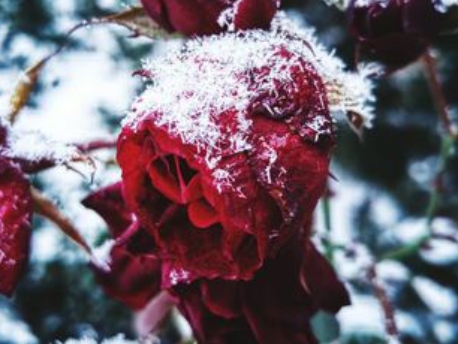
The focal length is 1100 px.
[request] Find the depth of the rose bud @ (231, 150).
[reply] 20.5 cm
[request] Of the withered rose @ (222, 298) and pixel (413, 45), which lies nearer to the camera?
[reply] The withered rose @ (222, 298)
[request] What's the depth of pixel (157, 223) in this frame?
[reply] 22.1 cm
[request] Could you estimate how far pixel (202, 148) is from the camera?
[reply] 20.7 cm
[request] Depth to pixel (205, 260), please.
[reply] 21.8 cm
